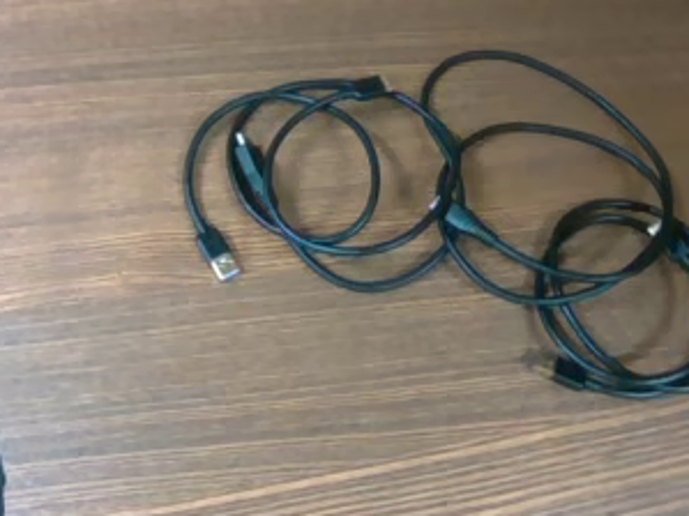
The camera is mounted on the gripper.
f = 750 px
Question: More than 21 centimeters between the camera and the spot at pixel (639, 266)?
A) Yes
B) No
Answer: A) Yes

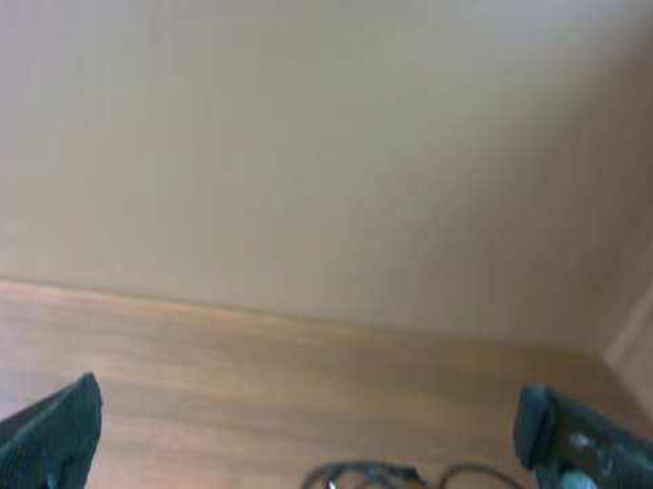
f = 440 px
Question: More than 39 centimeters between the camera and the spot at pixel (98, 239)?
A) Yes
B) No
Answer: A) Yes

